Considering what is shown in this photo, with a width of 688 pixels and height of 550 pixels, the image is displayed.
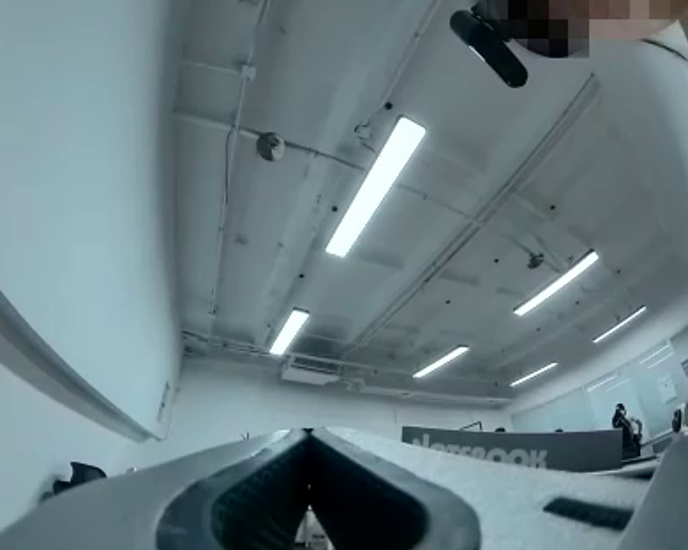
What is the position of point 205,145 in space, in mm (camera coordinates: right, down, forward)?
(-1061, -1059, 1837)

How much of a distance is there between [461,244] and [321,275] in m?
1.766

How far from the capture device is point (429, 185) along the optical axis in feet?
8.556

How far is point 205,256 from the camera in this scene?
268.4 cm

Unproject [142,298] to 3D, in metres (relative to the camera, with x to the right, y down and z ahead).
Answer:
(-1.624, 0.170, 1.771)

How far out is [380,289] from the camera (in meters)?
3.776

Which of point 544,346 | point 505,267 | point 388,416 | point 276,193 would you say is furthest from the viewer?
point 544,346

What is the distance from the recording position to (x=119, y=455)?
1.734 meters

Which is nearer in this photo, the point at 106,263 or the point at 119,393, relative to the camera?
the point at 106,263

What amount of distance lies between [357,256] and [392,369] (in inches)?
107.66

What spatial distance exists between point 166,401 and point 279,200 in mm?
3352

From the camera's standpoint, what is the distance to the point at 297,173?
231.8 centimetres

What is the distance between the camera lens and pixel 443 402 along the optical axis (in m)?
5.984

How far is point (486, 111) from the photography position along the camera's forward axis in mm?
2062

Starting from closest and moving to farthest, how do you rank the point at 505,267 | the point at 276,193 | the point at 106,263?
the point at 106,263 < the point at 276,193 < the point at 505,267

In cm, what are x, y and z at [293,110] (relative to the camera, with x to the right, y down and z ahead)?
(-34.7, -126.6, 184.9)

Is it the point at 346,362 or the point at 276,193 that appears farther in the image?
the point at 346,362

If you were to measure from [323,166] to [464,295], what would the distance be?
3.257 meters

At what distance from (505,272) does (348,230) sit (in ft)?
9.959

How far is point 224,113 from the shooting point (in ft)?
5.318

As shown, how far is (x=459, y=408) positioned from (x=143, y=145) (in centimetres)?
758.2

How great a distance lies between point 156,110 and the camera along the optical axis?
4.130ft

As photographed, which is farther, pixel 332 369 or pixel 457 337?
pixel 457 337
